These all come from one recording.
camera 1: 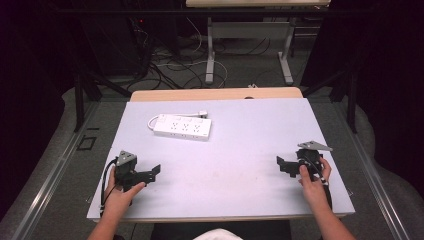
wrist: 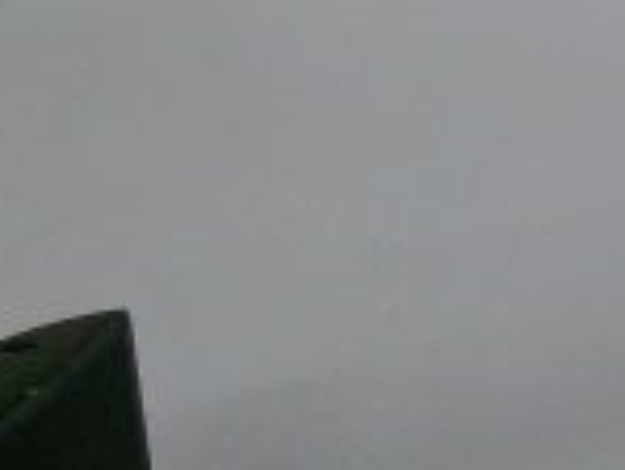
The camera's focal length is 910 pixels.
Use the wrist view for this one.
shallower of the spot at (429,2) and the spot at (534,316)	spot at (534,316)
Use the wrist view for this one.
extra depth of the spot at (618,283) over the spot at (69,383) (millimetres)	77
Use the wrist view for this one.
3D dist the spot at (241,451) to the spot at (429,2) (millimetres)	117
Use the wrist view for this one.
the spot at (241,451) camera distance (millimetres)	142
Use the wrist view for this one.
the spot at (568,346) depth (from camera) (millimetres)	151
